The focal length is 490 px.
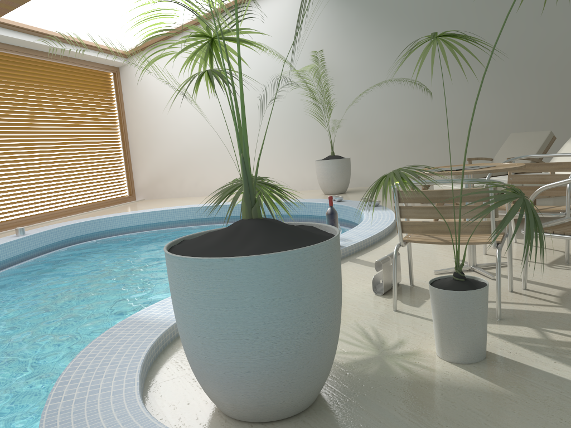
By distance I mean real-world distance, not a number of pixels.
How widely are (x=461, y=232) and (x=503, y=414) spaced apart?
1146 millimetres

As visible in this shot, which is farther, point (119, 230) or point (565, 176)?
point (119, 230)

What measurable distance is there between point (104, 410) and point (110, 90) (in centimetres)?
1058

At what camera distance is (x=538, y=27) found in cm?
873

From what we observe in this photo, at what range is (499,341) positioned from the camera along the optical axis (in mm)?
2276

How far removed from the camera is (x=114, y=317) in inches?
154

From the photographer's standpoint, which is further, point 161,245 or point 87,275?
point 161,245

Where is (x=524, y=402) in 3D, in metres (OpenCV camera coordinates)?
(0.85, 0.67, 1.76)

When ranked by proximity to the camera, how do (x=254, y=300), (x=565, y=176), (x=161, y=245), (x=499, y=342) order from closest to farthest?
(x=254, y=300) → (x=499, y=342) → (x=565, y=176) → (x=161, y=245)

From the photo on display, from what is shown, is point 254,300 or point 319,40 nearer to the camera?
point 254,300

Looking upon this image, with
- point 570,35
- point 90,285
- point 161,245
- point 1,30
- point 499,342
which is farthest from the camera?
point 570,35

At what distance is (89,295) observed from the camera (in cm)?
465

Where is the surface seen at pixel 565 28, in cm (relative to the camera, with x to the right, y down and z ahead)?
(488, -323, 862)

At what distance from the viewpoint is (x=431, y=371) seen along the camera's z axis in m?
2.05

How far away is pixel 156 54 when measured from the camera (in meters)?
10.8

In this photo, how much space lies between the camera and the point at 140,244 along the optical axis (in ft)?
23.2

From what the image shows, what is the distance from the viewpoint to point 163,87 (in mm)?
10859

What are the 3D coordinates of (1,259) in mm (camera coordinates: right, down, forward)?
(-3472, 562, 6043)

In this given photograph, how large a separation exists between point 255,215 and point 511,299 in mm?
1771

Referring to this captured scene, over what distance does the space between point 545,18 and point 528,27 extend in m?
0.30

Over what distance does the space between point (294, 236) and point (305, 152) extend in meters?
8.59

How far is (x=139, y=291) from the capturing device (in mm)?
4632

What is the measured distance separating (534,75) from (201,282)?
908 cm
